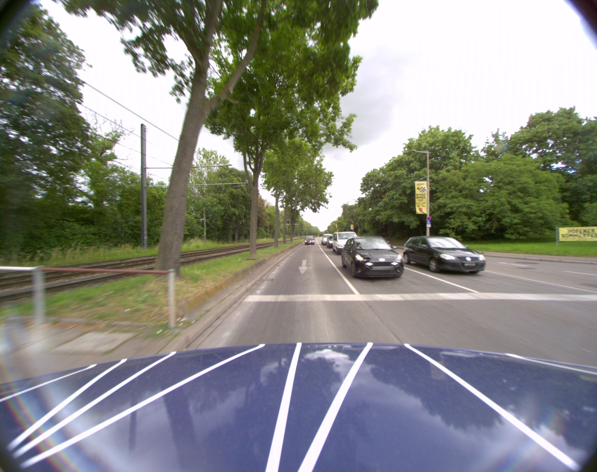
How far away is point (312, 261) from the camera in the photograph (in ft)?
42.9

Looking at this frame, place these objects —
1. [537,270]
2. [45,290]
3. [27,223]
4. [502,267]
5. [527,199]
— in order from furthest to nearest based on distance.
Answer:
[527,199]
[27,223]
[502,267]
[537,270]
[45,290]

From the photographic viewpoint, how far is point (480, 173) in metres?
21.3

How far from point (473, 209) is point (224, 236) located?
35854 millimetres

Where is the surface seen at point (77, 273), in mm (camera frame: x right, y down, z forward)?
(-10843, 1722, 10242)

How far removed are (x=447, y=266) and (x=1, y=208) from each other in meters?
19.8

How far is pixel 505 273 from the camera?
28.7 feet

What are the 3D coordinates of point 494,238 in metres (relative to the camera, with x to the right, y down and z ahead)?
(23.31, 0.04, 25.13)

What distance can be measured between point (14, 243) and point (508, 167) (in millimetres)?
37691

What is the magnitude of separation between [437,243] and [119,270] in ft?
51.6

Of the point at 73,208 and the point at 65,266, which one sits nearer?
the point at 65,266

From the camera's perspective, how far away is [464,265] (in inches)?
295

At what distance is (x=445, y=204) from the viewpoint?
2502cm

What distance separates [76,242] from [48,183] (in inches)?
162

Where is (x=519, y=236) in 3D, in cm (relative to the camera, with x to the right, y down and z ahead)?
(2504, -18, 2392)

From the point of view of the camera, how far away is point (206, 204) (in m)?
31.7

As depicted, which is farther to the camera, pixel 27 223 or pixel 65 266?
pixel 27 223

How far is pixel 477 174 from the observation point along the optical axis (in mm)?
21534

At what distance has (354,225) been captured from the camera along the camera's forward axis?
75517mm

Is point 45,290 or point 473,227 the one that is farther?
point 473,227

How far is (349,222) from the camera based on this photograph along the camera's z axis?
65912 mm

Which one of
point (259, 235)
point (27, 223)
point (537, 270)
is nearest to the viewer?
point (537, 270)

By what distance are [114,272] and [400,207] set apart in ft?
108
